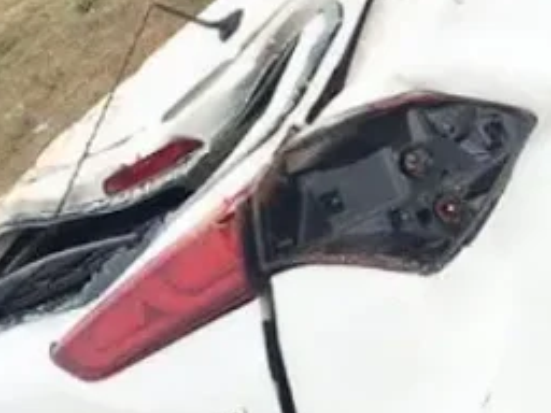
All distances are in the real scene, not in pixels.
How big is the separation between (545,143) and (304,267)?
1.37ft

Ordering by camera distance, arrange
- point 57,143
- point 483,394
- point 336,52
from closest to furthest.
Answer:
point 483,394
point 336,52
point 57,143

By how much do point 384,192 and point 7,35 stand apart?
9.60 meters

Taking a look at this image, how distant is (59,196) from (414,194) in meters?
0.84

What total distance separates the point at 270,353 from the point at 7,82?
865 centimetres

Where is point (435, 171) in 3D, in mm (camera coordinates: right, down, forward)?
(231, -51, 2709)

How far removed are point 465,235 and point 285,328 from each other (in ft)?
0.95

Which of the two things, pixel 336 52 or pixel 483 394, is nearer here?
pixel 483 394

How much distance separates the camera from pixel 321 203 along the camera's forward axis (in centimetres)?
269

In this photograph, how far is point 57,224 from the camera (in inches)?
129

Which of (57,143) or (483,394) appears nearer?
(483,394)

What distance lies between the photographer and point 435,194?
268 centimetres

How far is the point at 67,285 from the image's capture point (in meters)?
3.01

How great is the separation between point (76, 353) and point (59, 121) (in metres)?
7.11

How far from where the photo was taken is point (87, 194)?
327 cm

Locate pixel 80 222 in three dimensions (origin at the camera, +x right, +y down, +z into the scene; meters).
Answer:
(-0.34, 0.03, 3.27)

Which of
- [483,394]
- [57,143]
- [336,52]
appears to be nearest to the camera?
[483,394]

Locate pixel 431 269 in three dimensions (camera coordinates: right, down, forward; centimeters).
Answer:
(22, 9, 260)

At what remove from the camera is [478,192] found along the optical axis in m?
2.69

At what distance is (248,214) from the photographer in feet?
8.74

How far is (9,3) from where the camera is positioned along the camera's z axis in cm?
1310

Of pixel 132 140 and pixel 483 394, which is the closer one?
pixel 483 394

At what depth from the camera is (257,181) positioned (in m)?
2.70
